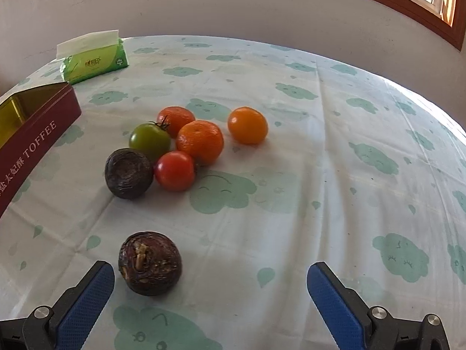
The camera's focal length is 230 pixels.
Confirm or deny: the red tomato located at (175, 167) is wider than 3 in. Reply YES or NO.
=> NO.
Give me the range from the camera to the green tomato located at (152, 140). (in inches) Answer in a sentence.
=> The camera sees the green tomato located at (152, 140) at a depth of 7.2 in.
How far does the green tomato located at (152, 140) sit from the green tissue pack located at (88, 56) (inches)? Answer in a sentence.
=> The green tissue pack located at (88, 56) and the green tomato located at (152, 140) are 12.8 in apart.
